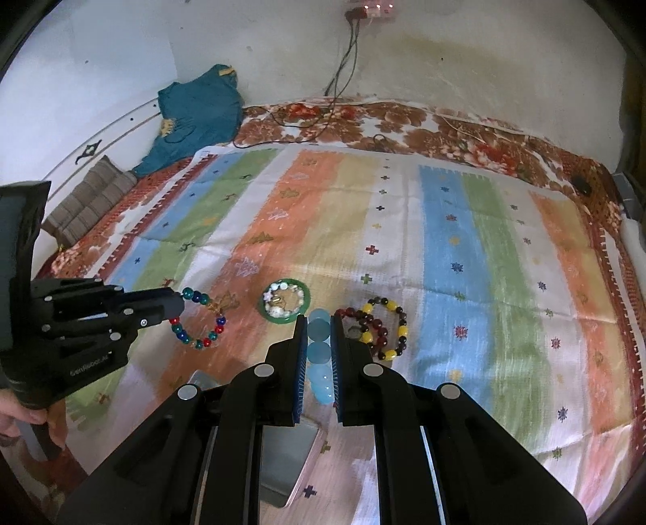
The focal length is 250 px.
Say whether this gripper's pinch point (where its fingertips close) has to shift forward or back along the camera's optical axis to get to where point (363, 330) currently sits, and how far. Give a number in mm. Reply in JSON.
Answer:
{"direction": "forward", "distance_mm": 163}

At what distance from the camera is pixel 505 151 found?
0.572m

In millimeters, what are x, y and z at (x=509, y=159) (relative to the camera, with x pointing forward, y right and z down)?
(560, 585, -327)

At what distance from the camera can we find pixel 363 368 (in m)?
0.079

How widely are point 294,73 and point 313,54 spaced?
0.118m

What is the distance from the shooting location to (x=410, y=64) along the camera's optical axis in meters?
0.621

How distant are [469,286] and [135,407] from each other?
1.721 ft

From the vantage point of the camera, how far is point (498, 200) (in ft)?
1.552

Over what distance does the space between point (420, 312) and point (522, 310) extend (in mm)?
184

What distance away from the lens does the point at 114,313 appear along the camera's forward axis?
0.113 m

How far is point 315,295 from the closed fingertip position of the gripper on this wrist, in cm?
22.0

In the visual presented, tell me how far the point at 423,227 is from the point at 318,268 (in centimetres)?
20.7

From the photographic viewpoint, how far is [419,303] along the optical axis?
1.054ft

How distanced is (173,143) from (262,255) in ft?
2.314

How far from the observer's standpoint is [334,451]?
0.210 metres

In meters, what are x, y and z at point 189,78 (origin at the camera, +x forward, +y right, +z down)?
(0.850, -0.668, -0.938)

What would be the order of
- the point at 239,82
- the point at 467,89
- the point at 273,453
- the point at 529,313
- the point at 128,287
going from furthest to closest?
the point at 239,82
the point at 467,89
the point at 128,287
the point at 529,313
the point at 273,453

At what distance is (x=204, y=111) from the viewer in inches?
30.72

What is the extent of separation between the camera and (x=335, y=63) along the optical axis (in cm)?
70.4

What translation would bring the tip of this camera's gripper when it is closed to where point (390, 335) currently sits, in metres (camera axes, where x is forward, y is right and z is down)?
(0.169, 0.085, 0.054)

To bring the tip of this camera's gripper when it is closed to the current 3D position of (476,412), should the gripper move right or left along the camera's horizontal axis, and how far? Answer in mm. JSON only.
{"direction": "right", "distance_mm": 44}

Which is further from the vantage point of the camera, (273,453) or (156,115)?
(156,115)

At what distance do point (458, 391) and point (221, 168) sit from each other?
0.744 m

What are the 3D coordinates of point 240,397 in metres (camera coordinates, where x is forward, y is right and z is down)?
(0.065, -0.025, 0.041)

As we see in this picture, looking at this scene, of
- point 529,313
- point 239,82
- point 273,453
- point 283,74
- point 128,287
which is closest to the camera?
point 273,453

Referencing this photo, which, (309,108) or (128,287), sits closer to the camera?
(128,287)
